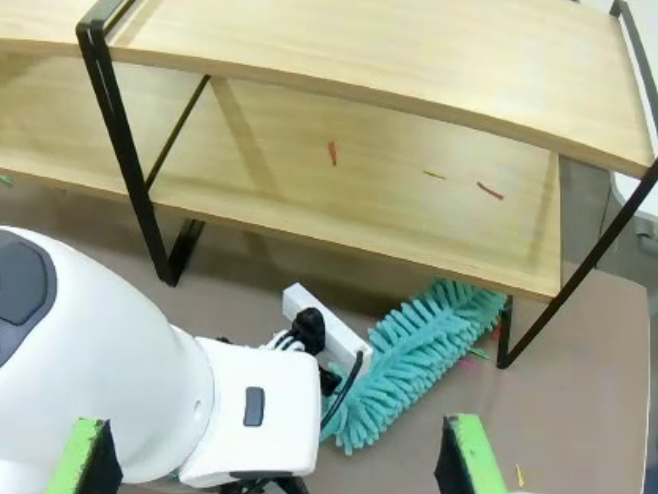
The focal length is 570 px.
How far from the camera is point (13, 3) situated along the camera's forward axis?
40.5cm

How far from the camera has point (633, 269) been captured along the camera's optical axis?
5.339ft

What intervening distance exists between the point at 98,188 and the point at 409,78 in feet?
1.062

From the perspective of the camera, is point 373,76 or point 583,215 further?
point 583,215

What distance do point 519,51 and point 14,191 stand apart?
662mm

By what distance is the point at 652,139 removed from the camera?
353 millimetres

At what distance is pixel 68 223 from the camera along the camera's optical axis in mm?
688

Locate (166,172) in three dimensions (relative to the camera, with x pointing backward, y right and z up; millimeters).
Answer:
(-538, -157, 73)

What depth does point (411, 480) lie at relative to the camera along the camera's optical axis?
1.807 feet

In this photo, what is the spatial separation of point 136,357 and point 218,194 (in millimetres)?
324

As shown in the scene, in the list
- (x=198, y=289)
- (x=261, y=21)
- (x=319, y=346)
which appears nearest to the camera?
(x=319, y=346)

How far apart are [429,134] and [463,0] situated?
7.09 inches

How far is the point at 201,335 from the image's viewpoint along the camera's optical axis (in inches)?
24.44

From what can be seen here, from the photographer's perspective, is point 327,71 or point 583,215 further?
point 583,215

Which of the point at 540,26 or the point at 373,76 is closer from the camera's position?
the point at 373,76

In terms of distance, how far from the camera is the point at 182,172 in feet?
1.769

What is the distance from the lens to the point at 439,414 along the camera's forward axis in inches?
23.28

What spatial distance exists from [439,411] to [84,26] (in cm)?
50.1

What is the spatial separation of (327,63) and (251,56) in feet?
0.168

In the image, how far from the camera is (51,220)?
689 mm

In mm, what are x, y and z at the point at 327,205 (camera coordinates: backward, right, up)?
(-526, -1, 38)

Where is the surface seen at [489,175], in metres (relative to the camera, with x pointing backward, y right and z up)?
(-0.563, 0.164, 0.072)

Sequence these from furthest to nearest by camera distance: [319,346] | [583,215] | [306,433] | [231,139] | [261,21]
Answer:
[583,215] → [231,139] → [261,21] → [319,346] → [306,433]
